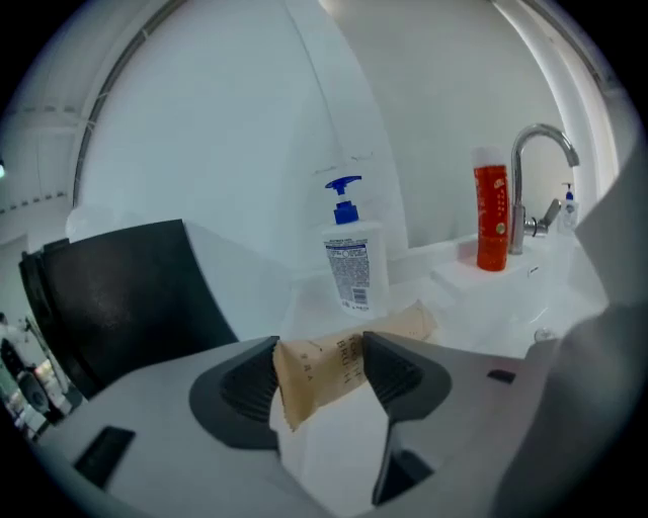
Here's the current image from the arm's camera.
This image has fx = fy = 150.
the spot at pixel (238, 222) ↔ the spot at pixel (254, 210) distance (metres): 0.049
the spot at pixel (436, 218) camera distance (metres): 0.401
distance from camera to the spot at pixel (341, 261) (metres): 0.196
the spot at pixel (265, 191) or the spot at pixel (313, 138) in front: spot at pixel (313, 138)
